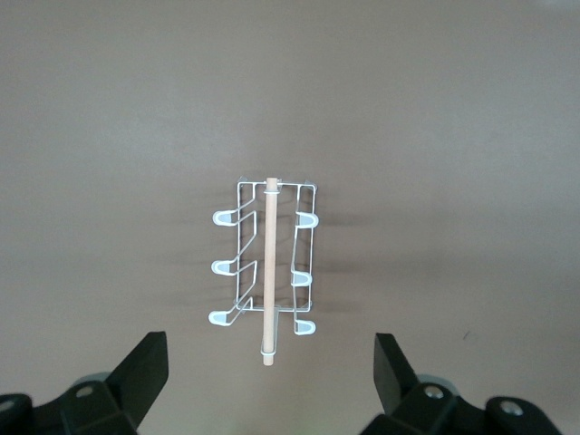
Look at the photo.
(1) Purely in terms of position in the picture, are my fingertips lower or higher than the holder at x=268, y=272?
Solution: lower
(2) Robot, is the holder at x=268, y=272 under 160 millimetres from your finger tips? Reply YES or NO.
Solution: NO
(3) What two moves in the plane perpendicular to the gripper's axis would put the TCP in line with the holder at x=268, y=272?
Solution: 21 millimetres left and 28 millimetres down
